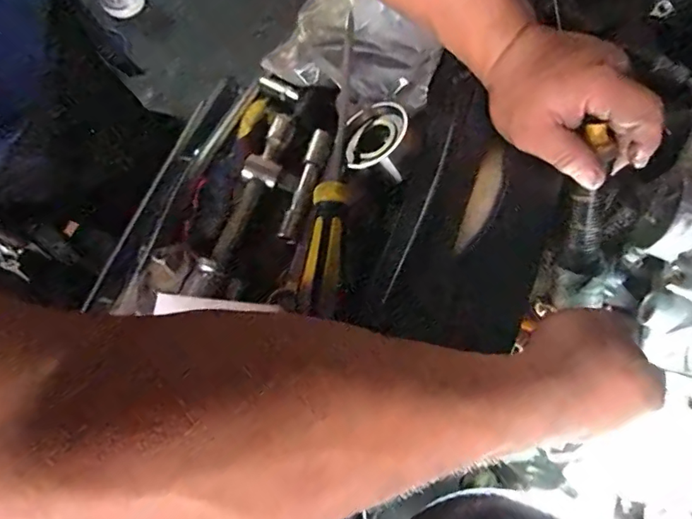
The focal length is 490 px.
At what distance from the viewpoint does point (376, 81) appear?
0.377 m

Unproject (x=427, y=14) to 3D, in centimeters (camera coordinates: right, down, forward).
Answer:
(5.6, -16.9, 33.7)

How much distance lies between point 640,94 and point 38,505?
35.2cm

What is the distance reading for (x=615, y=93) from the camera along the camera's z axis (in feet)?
0.967

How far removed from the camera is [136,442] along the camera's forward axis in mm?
173

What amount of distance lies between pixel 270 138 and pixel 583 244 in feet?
0.849

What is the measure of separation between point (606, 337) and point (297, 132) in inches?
10.39

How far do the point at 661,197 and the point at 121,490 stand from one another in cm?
42.5

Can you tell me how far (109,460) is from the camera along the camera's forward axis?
168 mm

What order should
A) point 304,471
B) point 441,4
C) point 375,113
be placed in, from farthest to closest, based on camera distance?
point 375,113, point 441,4, point 304,471

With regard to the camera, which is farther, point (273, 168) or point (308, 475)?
point (273, 168)

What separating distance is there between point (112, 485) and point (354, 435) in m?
0.087

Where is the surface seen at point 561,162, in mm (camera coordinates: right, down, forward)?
(153, -69, 337)

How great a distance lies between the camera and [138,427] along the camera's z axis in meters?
0.177

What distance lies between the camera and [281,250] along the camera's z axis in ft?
1.213

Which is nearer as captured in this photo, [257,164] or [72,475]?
[72,475]

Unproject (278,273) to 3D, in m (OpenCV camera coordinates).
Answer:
(-0.049, 0.010, 0.365)

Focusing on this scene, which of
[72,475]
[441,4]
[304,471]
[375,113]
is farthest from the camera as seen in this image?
[375,113]

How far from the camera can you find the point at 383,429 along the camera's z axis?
0.207 metres

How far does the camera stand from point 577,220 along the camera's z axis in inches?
14.48

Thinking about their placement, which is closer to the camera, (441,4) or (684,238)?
(441,4)

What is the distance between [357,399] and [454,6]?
0.263 metres

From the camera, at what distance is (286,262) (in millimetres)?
367
